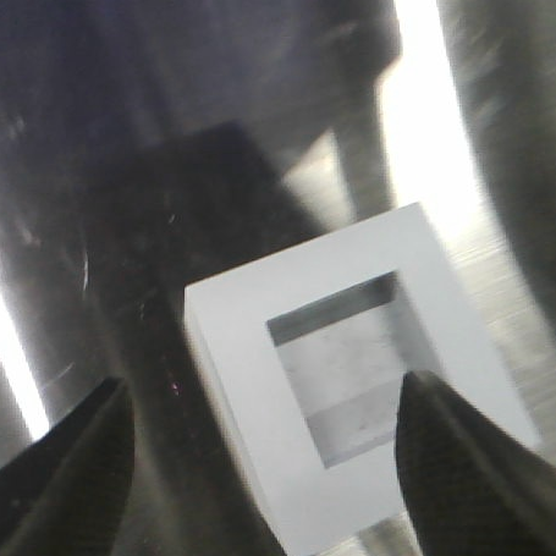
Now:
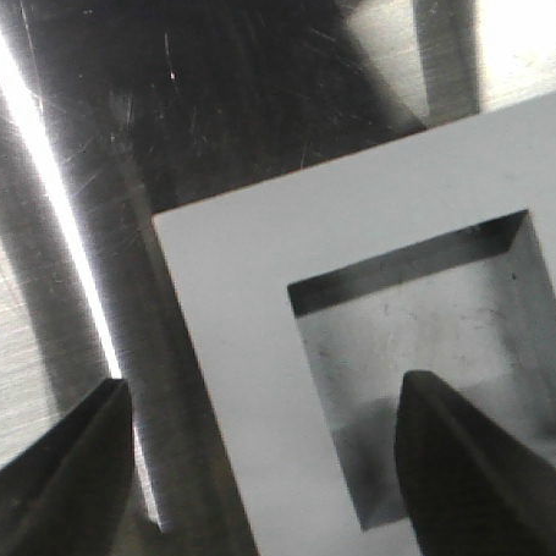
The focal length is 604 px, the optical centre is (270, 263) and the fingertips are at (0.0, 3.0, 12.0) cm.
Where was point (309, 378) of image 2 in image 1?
[287, 383]
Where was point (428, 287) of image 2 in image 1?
[349, 324]
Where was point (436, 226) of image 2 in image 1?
[346, 282]
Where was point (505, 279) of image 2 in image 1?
[393, 316]
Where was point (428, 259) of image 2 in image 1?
[346, 307]
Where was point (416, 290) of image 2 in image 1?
[342, 326]
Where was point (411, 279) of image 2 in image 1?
[338, 320]
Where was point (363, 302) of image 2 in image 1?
[311, 336]
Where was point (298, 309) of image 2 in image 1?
[274, 341]
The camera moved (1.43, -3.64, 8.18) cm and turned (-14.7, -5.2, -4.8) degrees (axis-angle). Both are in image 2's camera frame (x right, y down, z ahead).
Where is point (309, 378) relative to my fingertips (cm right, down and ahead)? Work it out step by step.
Same point in image 1: (287, 383)
Lens distortion: small
With the camera's turn undone = (287, 383) rotated by (14.7, 5.2, 4.8) degrees = (338, 230)
Shift in y = 230 - 378 = -148 px
Pixels from centre = 230 - 263 = -33 px
Depth = (focal length × move down - pixels from centre × move ahead) / shift = (604 × (-3.64) - (-33) × 8.18) / (-148) = (-2198.56 - (-269.94)) / (-148) = -1928.62 / (-148) = 13.0 cm
Right of the camera = (x - centre x) × depth / focal length = (309 - 270) × 13.0 / 604 = 0.8 cm
Down from the camera = (y - centre y) × depth / focal length = (378 - 263) × 13.0 / 604 = 2.5 cm
From the fingertips = (right, down, depth) - fingertips = (0.8, 2.5, 13.0) - (0.0, 3.0, 12.0) = (0.8, -0.5, 1.0) cm
Between the fingers? maybe
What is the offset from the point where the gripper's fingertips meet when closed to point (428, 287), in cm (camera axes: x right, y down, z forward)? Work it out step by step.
Same point in image 1: (349, 324)
Lens distortion: small
With the camera's turn undone = (349, 324) rotated by (14.7, 5.2, 4.8) degrees = (408, 177)
Shift in y = 177 - 287 = -110 px
Pixels from centre = 177 - 263 = -86 px
Depth = (focal length × move down - pixels from centre × move ahead) / shift = (604 × (-3.64) - (-86) × 8.18) / (-110) = (-2198.56 - (-703.48)) / (-110) = -1495.08 / (-110) = 13.6 cm
Right of the camera = (x - centre x) × depth / focal length = (428 - 270) × 13.6 / 604 = 3.6 cm
Down from the camera = (y - centre y) × depth / focal length = (287 - 263) × 13.6 / 604 = 0.5 cm
From the fingertips = (right, down, depth) - fingertips = (3.6, 0.5, 13.6) - (0.0, 3.0, 12.0) = (3.6, -2.5, 1.6) cm
Between the fingers? no
